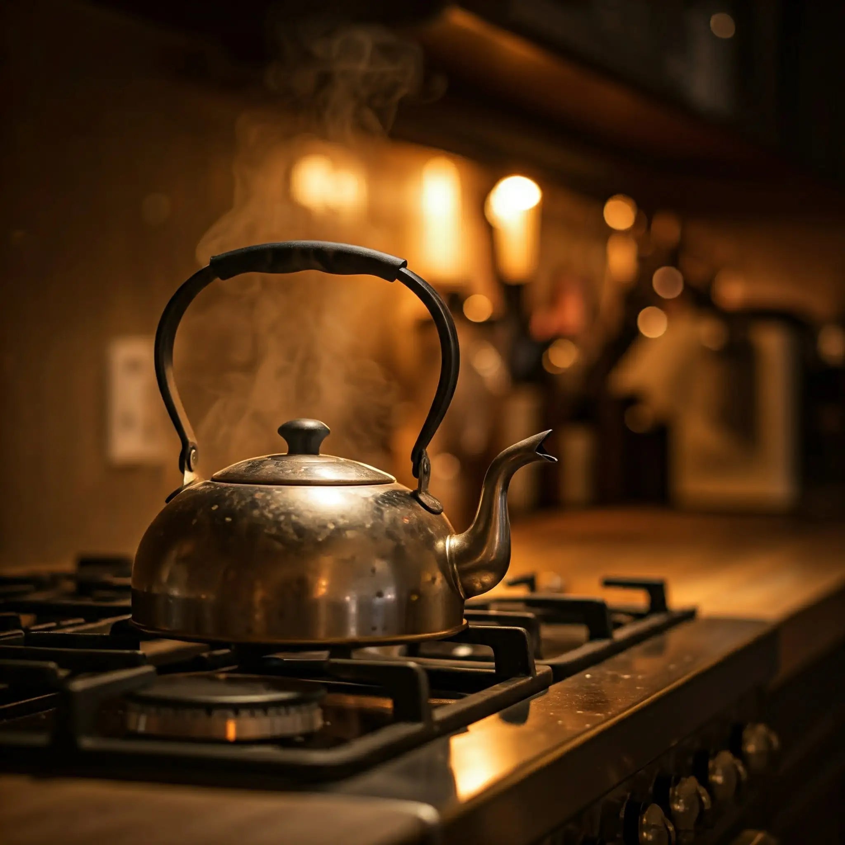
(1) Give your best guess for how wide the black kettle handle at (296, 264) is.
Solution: About 17.9 centimeters.
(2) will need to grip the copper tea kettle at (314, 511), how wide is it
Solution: About 23.0 centimeters.
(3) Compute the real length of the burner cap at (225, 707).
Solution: About 9.8 centimeters.
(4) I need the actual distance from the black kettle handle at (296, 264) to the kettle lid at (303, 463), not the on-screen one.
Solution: About 12.5 centimeters.
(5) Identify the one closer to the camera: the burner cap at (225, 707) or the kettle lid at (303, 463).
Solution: The burner cap.
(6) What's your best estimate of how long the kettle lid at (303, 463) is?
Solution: About 10.6 centimeters.
